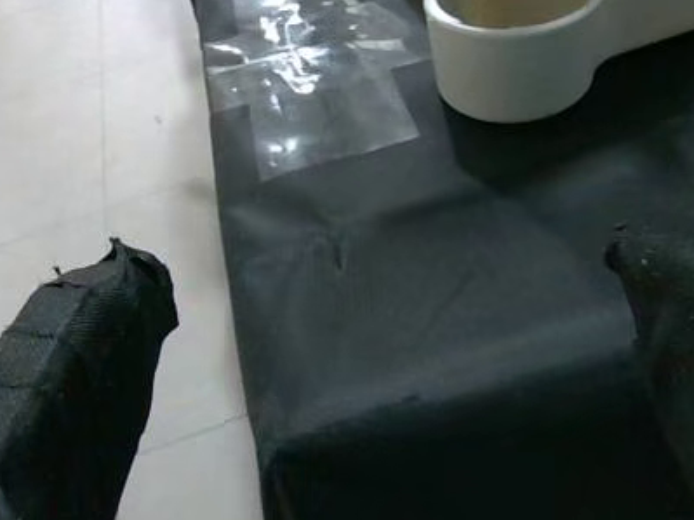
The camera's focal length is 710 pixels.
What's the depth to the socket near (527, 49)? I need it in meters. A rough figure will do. I'd estimate 0.19 meters.
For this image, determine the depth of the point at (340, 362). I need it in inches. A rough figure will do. The camera is 7 inches from the point at (340, 362).
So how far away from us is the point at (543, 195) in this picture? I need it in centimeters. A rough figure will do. The point at (543, 195) sits about 19 centimeters away.
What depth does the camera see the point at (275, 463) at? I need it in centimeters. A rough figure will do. Somewhere near 16 centimeters.
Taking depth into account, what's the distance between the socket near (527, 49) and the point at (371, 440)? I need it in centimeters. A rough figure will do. approx 11 centimeters
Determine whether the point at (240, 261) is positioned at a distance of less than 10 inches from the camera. Yes.
